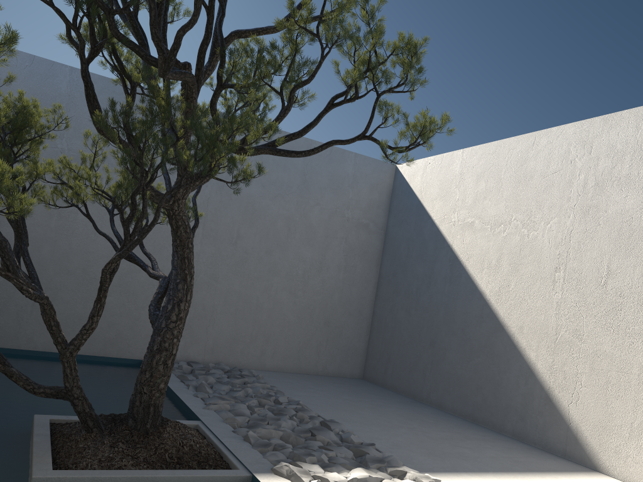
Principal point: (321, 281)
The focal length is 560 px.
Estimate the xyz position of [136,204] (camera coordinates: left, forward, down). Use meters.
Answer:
(0.83, 2.50, -0.35)

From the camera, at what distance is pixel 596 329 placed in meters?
4.25

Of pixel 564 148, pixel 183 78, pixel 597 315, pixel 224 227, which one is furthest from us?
pixel 224 227

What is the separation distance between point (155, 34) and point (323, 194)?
15.1 ft

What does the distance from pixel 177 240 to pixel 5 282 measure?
120 inches

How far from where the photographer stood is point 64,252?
540 centimetres

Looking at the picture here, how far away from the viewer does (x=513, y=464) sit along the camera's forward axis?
3.89 metres

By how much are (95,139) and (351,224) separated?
3889mm

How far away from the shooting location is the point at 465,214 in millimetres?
5773

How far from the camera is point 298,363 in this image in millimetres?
6598

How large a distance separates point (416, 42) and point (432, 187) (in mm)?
3931

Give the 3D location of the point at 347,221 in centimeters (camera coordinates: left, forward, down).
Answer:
(-32, 681, -73)

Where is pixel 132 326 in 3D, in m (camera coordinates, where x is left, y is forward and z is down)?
(1.95, 5.71, 0.46)

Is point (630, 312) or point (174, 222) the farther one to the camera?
point (630, 312)

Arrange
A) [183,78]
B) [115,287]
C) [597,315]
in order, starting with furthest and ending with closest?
[115,287], [597,315], [183,78]

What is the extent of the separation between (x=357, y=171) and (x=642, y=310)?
3751mm

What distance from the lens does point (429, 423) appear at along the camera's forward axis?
4857 mm

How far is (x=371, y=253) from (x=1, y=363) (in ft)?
15.9

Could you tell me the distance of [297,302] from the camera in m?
6.55

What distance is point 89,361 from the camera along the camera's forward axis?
17.9ft

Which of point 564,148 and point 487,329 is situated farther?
point 487,329

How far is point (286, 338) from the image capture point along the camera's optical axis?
651cm

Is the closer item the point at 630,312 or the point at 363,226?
the point at 630,312
